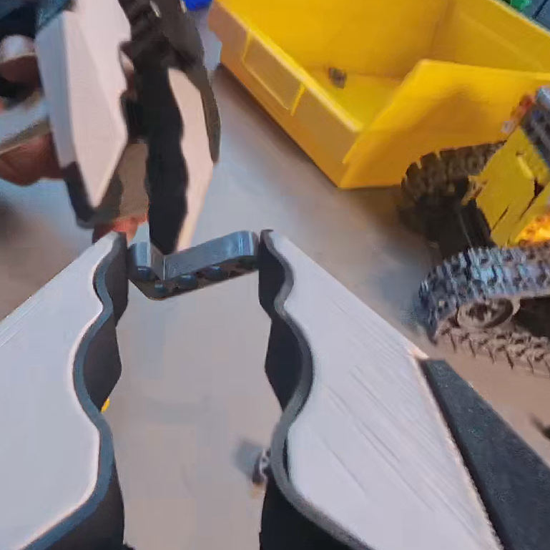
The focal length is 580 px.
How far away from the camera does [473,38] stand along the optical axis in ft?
2.066

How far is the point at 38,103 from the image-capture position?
17.9 cm

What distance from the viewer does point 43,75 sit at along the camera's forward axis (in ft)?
0.535

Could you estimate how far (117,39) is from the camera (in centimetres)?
18.8

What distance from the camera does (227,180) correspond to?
383mm

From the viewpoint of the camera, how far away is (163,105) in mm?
215

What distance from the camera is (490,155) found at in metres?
0.412

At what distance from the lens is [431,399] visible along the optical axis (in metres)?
0.089

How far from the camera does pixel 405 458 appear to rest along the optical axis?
79 millimetres
